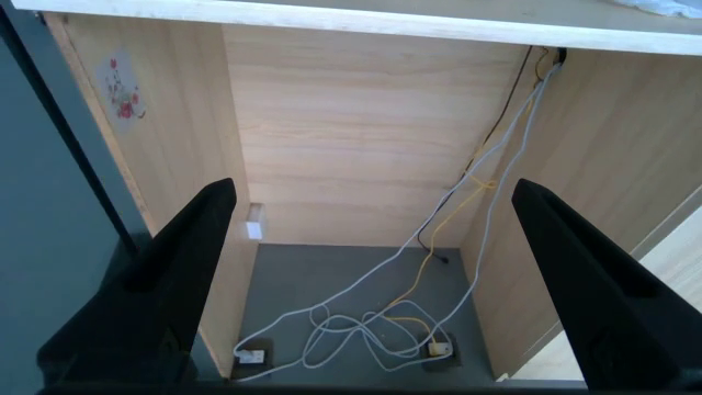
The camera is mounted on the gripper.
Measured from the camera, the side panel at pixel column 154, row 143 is 20 in away.
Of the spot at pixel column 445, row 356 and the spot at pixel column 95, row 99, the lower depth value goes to the spot at pixel column 95, row 99.
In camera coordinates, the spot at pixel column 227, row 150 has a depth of 34 in.
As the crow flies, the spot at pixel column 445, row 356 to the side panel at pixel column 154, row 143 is 39 in.
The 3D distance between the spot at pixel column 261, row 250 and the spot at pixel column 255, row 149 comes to 17 in.
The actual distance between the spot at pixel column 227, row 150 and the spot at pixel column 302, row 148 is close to 9 in.
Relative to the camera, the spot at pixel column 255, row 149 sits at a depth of 40 in.
